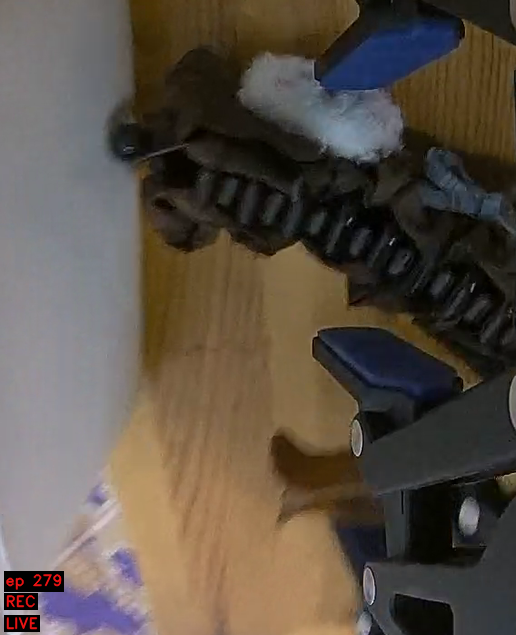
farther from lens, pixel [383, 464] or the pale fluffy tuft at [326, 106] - The pale fluffy tuft at [326, 106]
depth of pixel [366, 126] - 13.3 centimetres
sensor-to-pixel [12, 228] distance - 11.6 centimetres
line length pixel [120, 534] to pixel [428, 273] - 22.8 centimetres
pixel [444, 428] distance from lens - 7.8 centimetres
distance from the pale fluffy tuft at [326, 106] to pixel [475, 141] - 6.3 centimetres
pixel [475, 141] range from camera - 17.7 centimetres
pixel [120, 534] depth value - 31.0 centimetres
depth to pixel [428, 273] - 13.8 centimetres
